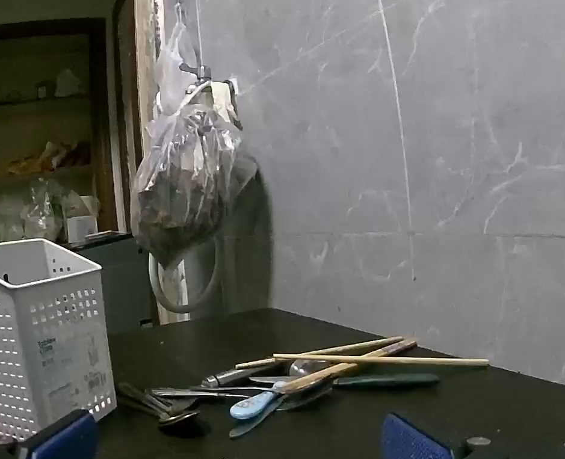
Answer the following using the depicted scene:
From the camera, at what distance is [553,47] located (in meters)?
0.346

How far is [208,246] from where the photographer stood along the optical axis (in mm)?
990

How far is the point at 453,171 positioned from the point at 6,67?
226.5cm

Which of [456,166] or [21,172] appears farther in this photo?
[21,172]

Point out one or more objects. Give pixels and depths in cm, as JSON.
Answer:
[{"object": "small light-blue spoon", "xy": [255, 405], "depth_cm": 36.1}]

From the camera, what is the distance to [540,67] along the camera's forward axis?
364 mm

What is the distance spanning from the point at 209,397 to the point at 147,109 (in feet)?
2.664

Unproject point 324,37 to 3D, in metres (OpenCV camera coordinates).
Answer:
(0.068, -0.300, 0.648)

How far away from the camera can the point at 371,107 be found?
0.584 meters

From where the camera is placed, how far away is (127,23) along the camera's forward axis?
1.820 metres

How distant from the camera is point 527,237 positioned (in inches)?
15.86

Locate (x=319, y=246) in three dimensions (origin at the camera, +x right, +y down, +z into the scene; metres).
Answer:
(0.059, 0.027, 0.718)

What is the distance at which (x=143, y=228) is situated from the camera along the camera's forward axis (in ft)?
2.377

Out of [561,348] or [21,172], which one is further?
[21,172]

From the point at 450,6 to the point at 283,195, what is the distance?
0.451 m

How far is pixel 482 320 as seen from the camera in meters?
0.455

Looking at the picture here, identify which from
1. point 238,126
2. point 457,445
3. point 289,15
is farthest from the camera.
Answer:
point 238,126

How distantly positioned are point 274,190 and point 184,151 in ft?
0.593
